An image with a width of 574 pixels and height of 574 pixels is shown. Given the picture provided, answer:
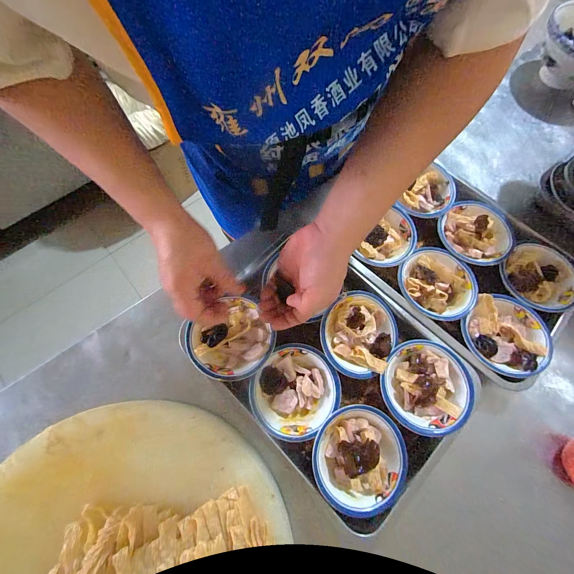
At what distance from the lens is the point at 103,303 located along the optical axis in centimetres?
136.5

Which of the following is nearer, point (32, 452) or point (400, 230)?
point (32, 452)

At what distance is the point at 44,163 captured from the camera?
48.08 inches

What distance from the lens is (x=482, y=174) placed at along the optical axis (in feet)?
1.86

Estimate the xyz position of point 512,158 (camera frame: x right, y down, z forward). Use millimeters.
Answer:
(482, -274, 591)

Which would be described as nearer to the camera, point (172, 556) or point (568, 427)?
point (172, 556)

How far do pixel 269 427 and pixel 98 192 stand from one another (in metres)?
1.53

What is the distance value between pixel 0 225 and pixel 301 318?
137.1 cm

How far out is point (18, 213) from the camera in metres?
1.14

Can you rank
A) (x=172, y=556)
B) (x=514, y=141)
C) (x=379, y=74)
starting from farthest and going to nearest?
(x=514, y=141) → (x=172, y=556) → (x=379, y=74)

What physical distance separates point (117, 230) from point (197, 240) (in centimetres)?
136.7

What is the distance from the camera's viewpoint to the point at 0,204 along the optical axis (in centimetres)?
107.9

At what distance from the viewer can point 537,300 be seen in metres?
0.46

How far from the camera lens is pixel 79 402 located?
1.375ft

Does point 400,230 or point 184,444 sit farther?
point 400,230

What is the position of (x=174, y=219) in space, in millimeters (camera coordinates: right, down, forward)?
(-129, -77, 318)

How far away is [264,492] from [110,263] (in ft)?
4.62

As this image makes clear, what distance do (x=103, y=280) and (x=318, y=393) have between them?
1369 mm

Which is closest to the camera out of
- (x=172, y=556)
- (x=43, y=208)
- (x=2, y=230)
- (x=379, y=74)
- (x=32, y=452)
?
(x=379, y=74)

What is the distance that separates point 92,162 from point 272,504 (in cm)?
44.4

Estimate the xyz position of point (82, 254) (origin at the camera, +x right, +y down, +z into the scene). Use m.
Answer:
(-0.992, -0.156, 1.341)

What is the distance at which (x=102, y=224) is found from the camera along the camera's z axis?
1.40 metres

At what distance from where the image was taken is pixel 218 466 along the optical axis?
346 mm
